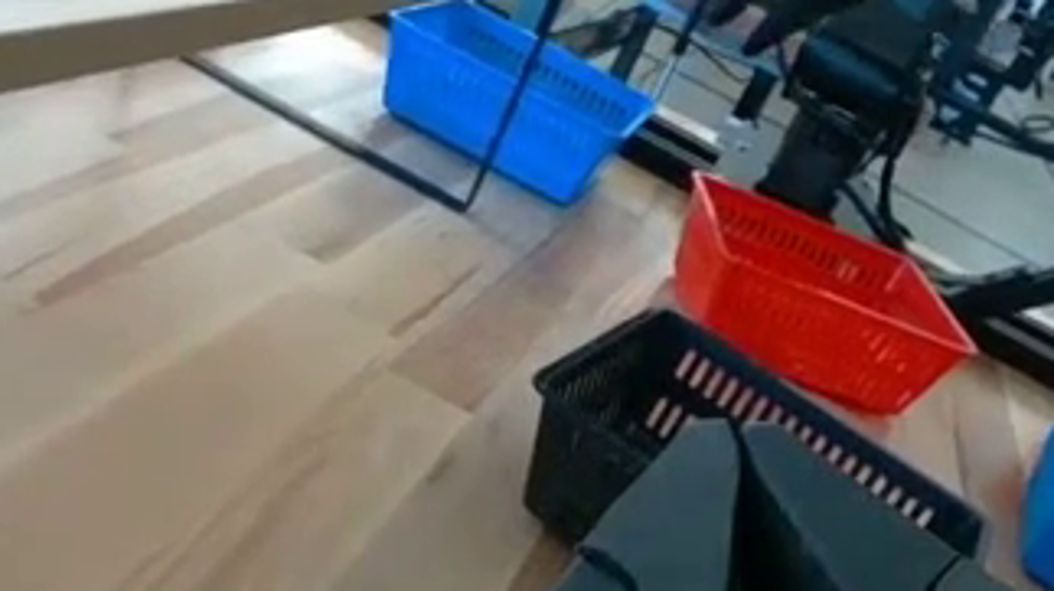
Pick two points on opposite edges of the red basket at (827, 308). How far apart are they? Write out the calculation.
True size ≈ 15.9 cm
Edge pixels: (680, 250), (955, 363)
Size in pixels = sqrt((955 - 680)^2 + (363 - 250)^2) = 297 px
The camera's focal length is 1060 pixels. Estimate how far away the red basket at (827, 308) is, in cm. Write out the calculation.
Distance = focal length * true size / size in pixels = 1060 * 15.9 / 297 = 56.7 cm
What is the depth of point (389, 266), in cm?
47.5
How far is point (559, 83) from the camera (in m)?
0.709
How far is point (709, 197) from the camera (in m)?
0.584
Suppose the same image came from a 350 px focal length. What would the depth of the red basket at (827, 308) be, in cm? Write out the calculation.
Distance = focal length * true size / size in pixels = 350 * 15.9 / 297 = 18.7 cm
